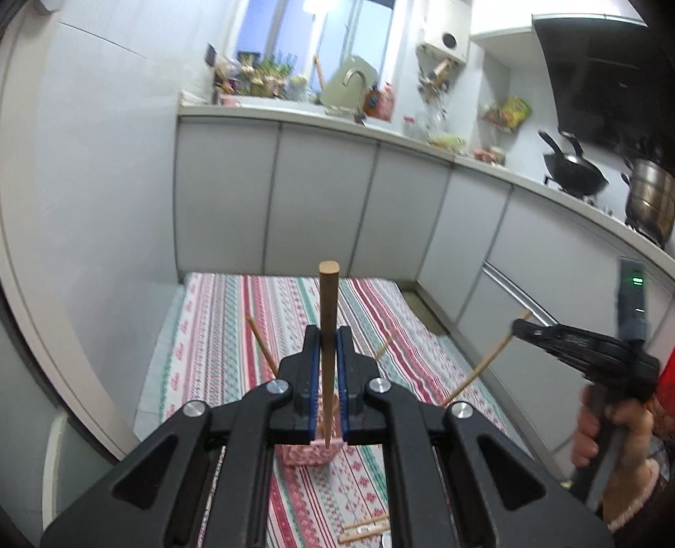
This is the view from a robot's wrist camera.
pixel (x=164, y=225) z-depth: 760 mm.
pixel (x=219, y=265) z-depth: 1064 mm.
pixel (x=448, y=224) z-depth: 1153 mm.
pixel (x=462, y=274) z-depth: 1056 mm.
pixel (x=440, y=185) z-depth: 1113 mm.
pixel (x=523, y=369) z-depth: 686 mm.
pixel (x=460, y=191) depth from viewpoint: 1059 mm.
spatial distance pixel (x=440, y=185) to pixel (x=462, y=274): 411 mm.
